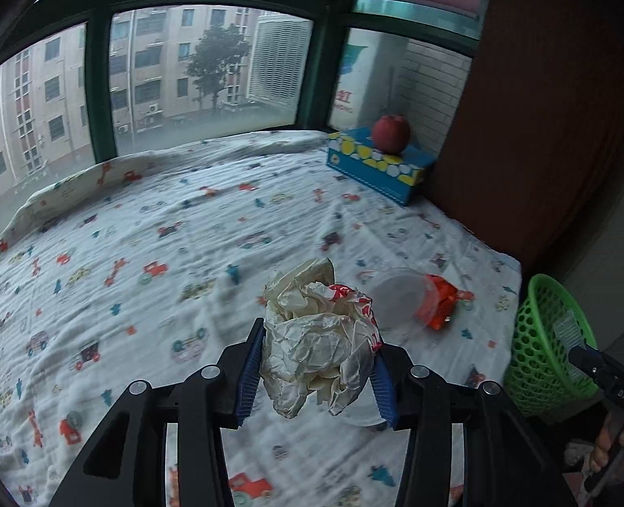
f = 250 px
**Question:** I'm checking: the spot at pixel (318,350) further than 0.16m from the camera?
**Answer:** no

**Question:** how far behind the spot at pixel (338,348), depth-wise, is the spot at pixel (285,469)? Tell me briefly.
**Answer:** Around 0.070m, I think.

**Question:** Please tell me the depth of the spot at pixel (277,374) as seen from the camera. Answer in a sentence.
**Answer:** The camera is 0.091m from the spot at pixel (277,374).

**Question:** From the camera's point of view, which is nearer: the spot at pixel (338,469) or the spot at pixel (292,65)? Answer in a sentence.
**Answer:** The spot at pixel (338,469) is in front.

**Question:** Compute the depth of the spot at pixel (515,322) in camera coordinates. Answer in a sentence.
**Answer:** It's about 0.306m away.

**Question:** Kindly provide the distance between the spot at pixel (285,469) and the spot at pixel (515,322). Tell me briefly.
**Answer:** roughly 0.399m

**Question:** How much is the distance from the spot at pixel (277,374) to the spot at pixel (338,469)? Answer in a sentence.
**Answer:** It's about 0.165m.

